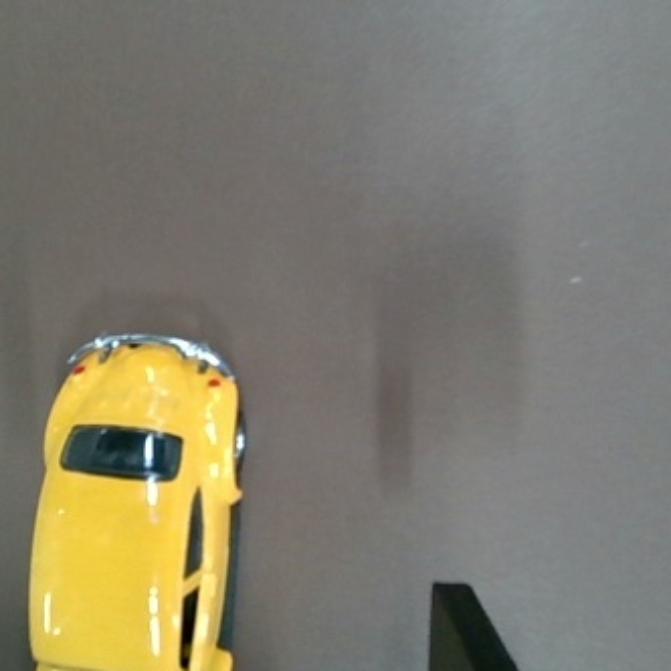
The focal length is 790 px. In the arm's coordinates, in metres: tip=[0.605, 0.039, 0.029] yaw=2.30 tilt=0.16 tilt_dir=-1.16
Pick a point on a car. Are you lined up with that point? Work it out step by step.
Car: pixel (134, 587)
Where the gripper would land: (216, 582)
Offset right in the picture ≈ -0.014 m
Offset up in the picture ≈ 0.003 m
Picture right, in the arm's axes = (cos(yaw), sin(yaw)) = (cos(2.30), sin(2.30)) = (-0.666, 0.746)
Picture up, in the arm's axes = (-sin(yaw), cos(yaw)) = (-0.746, -0.666)
Move = offset right × picture right + offset up × picture up = -0.014 × (-0.666, 0.746) + 0.003 × (-0.746, -0.666) = (0.007, -0.012) m
Target = tip + move = (0.605, 0.039) + (0.007, -0.012) = (0.612, 0.027) m
Distance to move = √(0.007² + (-0.012)²) = 0.014 m
Lined up (within 0.02 m)? 0.014 < 0.02, so yes
